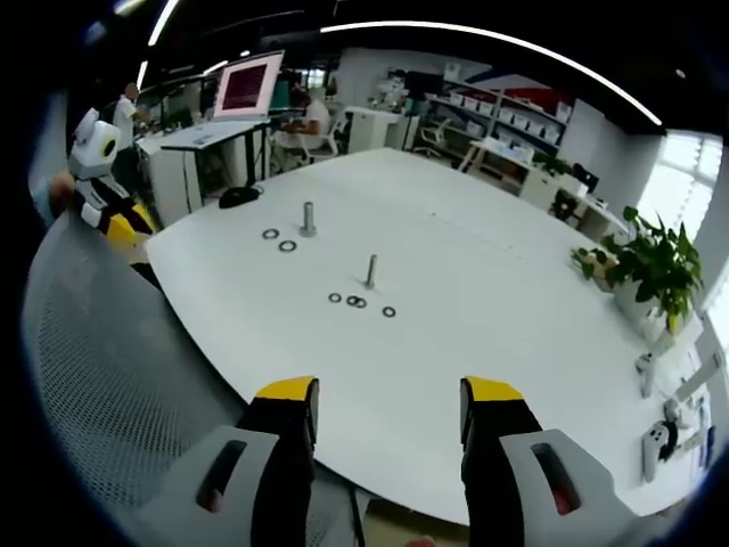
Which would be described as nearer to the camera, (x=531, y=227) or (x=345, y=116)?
(x=531, y=227)

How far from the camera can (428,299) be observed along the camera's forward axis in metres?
0.388

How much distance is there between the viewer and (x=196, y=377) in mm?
214

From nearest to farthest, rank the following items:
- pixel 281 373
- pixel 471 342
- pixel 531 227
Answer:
pixel 281 373 → pixel 471 342 → pixel 531 227

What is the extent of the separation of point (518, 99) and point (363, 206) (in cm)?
577.7

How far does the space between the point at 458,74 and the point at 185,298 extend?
6557mm

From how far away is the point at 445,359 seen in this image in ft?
1.002

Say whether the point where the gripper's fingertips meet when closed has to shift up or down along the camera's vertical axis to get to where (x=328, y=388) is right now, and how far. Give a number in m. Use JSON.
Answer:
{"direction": "down", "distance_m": 0.078}

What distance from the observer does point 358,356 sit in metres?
0.290

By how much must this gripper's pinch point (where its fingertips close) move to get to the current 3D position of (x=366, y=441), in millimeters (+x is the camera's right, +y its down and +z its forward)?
(-27, 125, 82)

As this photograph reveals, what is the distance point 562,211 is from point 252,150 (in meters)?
3.896

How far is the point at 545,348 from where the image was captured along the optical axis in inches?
13.36

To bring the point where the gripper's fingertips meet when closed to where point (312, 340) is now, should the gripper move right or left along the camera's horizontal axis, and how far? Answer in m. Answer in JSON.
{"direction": "left", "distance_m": 0.100}

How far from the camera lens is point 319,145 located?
2270 mm

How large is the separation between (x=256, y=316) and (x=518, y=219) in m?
0.861

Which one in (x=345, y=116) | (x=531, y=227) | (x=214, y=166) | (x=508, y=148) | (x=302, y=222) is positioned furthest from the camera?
(x=345, y=116)

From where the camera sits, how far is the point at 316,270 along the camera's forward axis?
39.3 centimetres

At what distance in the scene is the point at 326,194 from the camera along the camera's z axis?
0.621 m

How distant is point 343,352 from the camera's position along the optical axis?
0.290m

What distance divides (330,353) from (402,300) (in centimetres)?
14.5

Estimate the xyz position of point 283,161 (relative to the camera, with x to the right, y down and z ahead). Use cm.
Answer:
(-108.4, -122.4, 230.4)

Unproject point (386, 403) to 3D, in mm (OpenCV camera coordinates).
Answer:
(6, 152, 248)

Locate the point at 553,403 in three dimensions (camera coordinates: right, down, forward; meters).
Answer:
(0.263, 0.202, 0.257)

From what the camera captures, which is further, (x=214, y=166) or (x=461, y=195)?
(x=214, y=166)

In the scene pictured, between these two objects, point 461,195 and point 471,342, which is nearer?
point 471,342

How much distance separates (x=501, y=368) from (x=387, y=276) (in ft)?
0.786

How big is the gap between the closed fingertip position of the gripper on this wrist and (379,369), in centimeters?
16.6
